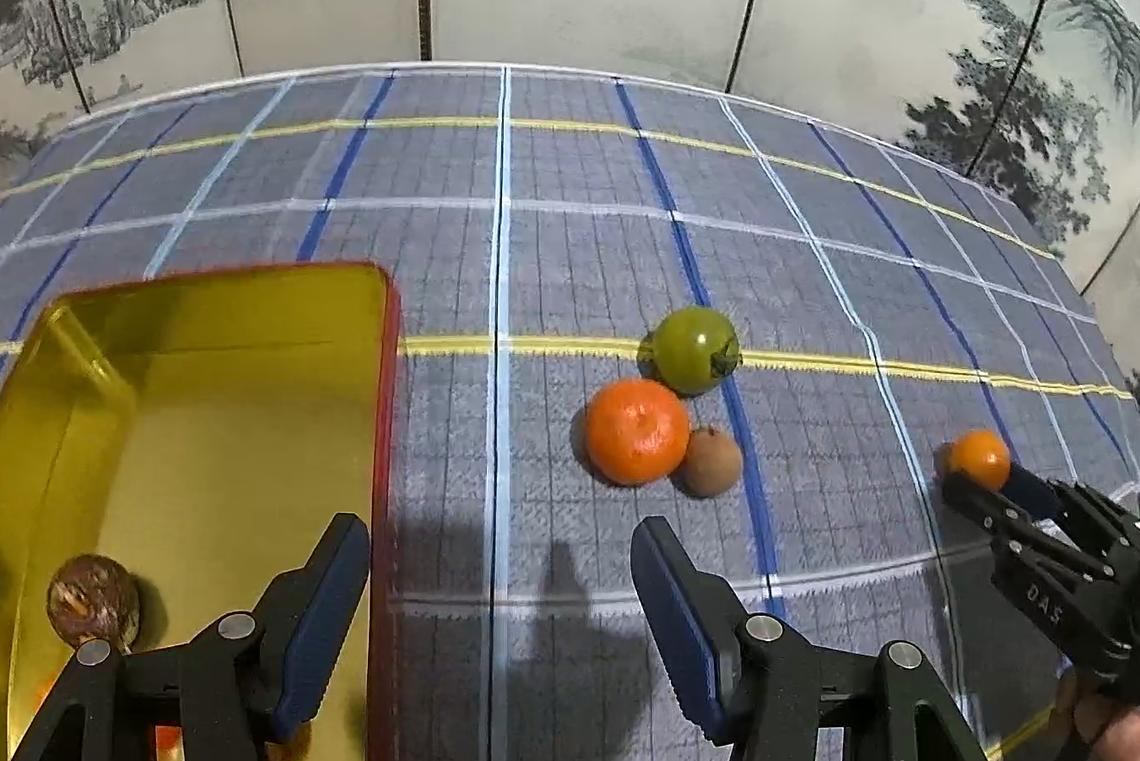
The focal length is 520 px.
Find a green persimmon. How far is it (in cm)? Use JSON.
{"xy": [694, 350], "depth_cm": 19.2}
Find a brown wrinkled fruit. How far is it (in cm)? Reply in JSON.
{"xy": [93, 602], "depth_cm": 12.7}
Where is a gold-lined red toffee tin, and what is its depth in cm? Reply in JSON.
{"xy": [388, 408], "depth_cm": 15.3}
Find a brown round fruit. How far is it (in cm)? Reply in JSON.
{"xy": [709, 463], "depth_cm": 17.3}
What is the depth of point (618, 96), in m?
0.392
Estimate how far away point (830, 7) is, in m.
0.507
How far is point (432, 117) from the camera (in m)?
0.352
